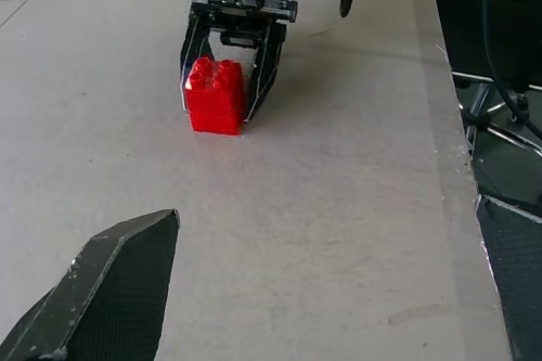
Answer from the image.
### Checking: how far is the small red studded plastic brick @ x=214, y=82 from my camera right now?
26.4 cm

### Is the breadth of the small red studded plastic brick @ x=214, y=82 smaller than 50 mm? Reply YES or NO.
YES

